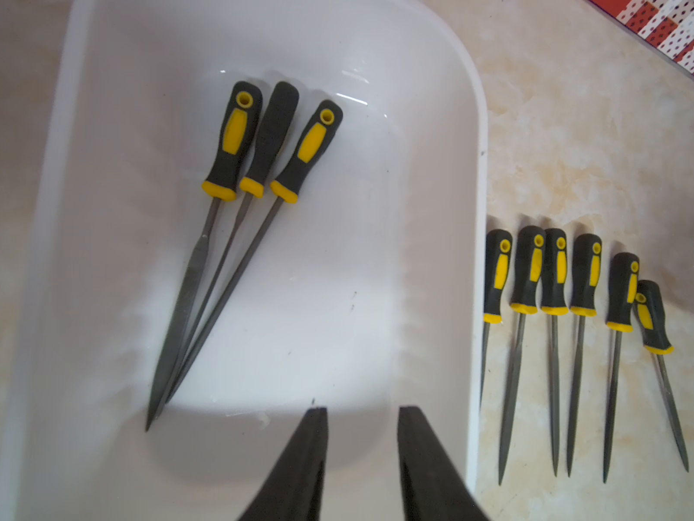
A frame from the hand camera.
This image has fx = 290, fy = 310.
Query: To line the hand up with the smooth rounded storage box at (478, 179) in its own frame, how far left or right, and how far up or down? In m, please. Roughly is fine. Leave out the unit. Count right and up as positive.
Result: [0.06, 0.06]
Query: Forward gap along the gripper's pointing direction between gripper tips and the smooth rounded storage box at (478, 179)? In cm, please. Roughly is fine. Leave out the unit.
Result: 8
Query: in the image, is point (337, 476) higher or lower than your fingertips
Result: lower
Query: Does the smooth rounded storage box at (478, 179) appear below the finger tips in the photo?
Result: no
